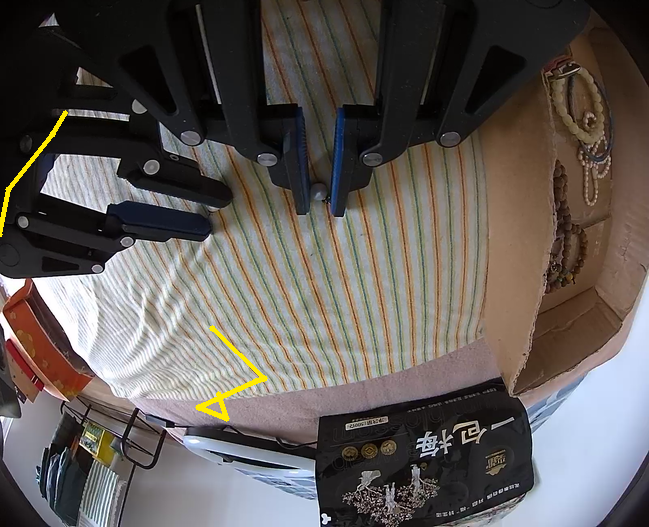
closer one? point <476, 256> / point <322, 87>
Point <322, 87>.
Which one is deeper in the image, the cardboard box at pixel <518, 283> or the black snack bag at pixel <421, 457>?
The black snack bag.
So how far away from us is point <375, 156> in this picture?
About 8 cm.
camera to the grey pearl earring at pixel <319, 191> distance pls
About 12 cm.
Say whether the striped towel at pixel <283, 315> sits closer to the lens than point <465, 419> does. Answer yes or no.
Yes.
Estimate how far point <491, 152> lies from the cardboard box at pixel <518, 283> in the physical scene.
About 6 cm.
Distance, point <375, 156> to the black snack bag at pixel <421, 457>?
About 26 cm.
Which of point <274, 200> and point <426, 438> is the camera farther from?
Point <426, 438>.
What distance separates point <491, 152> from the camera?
About 9 cm.
